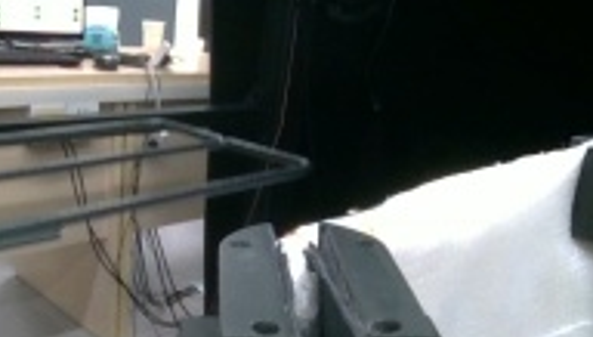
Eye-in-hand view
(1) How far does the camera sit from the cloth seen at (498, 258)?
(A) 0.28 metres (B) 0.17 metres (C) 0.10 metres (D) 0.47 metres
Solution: B
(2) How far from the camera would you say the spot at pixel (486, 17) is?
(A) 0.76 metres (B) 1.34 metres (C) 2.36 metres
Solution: B
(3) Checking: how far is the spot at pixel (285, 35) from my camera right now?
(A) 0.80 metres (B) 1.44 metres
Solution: B
